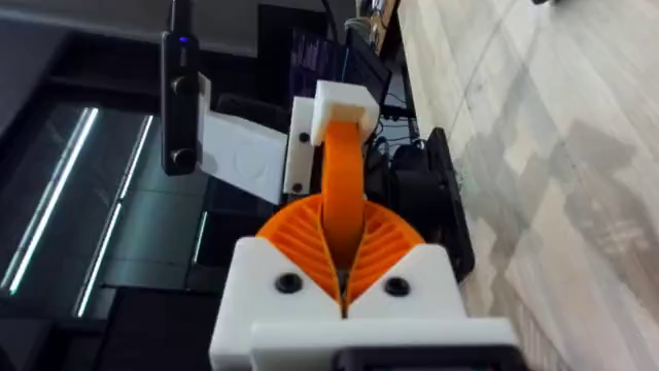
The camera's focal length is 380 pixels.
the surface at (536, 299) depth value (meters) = 0.28
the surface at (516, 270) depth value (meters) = 0.31
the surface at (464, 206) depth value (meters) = 0.41
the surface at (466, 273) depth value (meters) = 0.38
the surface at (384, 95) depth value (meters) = 0.95
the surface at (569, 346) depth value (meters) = 0.24
